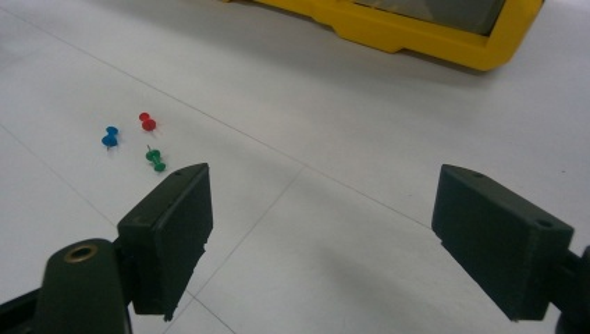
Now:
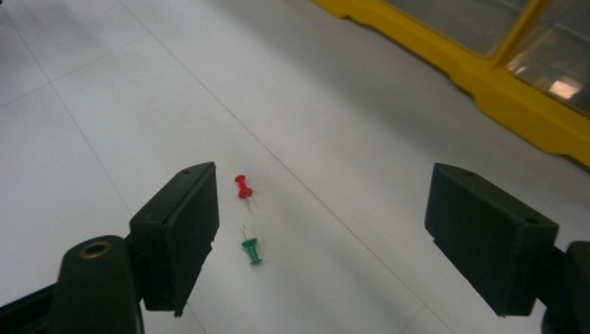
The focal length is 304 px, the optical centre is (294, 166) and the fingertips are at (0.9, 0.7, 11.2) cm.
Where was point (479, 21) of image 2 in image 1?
out of view
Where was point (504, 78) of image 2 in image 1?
[349, 6]
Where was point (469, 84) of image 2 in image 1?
[326, 18]
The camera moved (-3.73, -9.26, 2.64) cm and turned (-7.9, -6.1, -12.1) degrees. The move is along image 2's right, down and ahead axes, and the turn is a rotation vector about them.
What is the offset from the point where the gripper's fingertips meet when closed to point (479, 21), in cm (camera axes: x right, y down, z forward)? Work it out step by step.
Match in image 1: out of view, so can't triangulate
Estimated depth ≈ 19.2 cm
Right of the camera ≈ 11.8 cm
Down from the camera ≈ -9.3 cm
From the fingertips = (right, down, depth) - fingertips = (11.8, -9.3, 19.2) - (0.9, 0.7, 11.2) = (10.9, -10.0, 8.0) cm
Is that point where the fingertips would close? no
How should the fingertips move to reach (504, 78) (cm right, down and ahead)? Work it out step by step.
Match in image 1: (349, 6)
Lens distortion: small
Corrected for the turn = (349, 6) rotated by (7.9, 6.1, 12.1) degrees = (431, -37)
Shift in y = -37 - 78 = -115 px
Pixels from centre = -37 - 166 = -203 px
Depth = (focal length * move down - pixels from centre * move ahead) / shift = (304 * (-9.26) - (-203) * 2.64) / (-115) = (-2815.04 - (-535.92)) / (-115) = -2279.12 / (-115) = 19.8 cm
Right of the camera ≈ 13.9 cm
Down from the camera ≈ -5.8 cm
From the fingertips = (right, down, depth) - fingertips = (13.9, -5.8, 19.8) - (0.9, 0.7, 11.2) = (13.0, -6.5, 8.6) cm
Is that point where the fingertips would close? no
